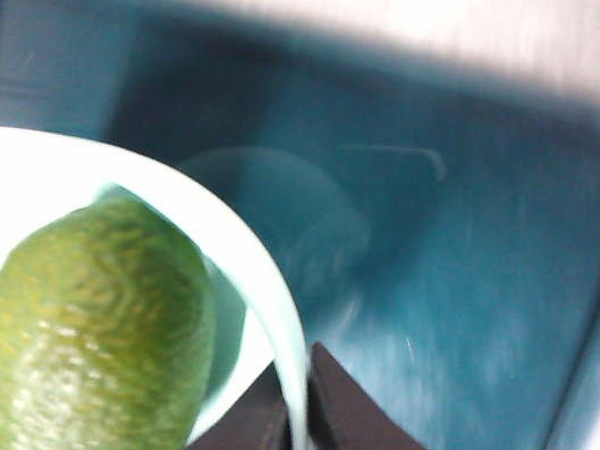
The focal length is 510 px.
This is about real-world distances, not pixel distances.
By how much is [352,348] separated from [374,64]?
9.9 cm

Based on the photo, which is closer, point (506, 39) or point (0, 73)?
point (506, 39)

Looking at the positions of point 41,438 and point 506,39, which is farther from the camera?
point 506,39

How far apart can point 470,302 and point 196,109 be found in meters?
0.12

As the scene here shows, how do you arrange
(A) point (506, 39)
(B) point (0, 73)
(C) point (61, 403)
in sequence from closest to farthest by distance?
(C) point (61, 403) → (A) point (506, 39) → (B) point (0, 73)

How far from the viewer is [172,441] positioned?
0.397ft

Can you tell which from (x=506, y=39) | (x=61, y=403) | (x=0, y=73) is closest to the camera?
(x=61, y=403)

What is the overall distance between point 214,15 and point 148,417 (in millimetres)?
132

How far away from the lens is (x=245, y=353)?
0.469 feet

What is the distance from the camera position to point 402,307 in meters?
0.18

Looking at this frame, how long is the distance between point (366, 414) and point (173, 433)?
5.6 centimetres

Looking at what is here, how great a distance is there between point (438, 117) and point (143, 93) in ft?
0.34

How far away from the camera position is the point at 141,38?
0.18 meters

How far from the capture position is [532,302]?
172 millimetres

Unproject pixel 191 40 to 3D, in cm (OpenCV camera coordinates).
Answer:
(-3.8, -6.4, 18.1)

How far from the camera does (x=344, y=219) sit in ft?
0.59

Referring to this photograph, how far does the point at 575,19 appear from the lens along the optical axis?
16.6 centimetres

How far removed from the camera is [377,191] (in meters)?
0.18

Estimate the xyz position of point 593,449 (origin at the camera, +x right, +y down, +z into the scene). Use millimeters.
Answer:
(101, 78, 177)

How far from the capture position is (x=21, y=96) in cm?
19.3

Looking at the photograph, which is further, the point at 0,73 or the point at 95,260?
the point at 0,73

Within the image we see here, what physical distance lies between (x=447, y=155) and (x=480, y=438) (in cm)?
9.9

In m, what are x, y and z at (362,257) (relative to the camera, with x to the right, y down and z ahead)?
(0.022, 0.011, 0.180)
